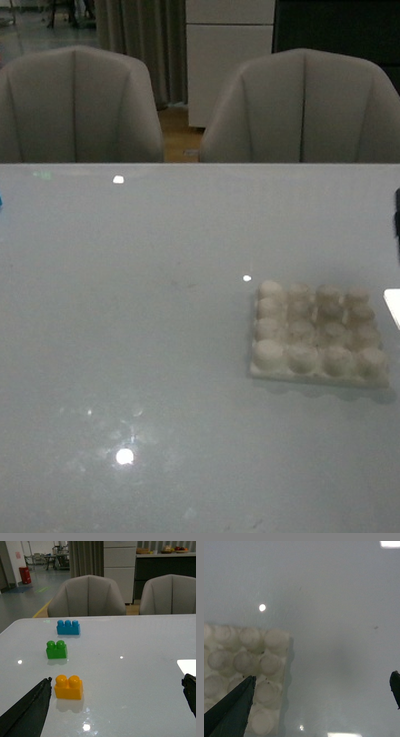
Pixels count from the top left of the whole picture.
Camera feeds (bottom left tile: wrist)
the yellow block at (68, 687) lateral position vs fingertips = left by 8 cm
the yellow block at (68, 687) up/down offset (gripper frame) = down by 22 cm
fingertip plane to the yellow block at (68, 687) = 20 cm
